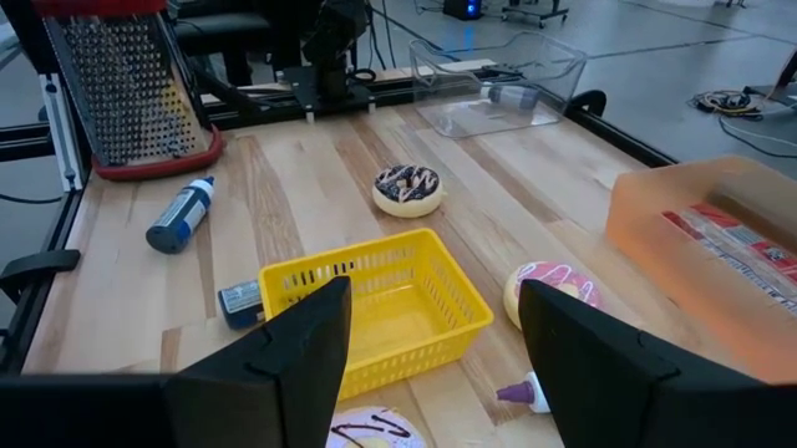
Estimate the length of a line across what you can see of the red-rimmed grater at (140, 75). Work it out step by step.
Actual size ≈ 13.4 cm
Opposite edges: (74, 100), (185, 59)
Size in the image = √((185 − 74)² + (100 − 59)²) = 118 px
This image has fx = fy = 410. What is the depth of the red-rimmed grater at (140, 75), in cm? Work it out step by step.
Depth = focal length × actual size / size in the image = 410 × 13.4 / 118 = 46.6 cm
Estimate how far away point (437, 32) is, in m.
4.619
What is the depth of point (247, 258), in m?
0.416
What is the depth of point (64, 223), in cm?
45.8
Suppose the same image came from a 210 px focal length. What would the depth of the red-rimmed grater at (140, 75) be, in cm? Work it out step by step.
Depth = focal length × actual size / size in the image = 210 × 13.4 / 118 = 23.8 cm
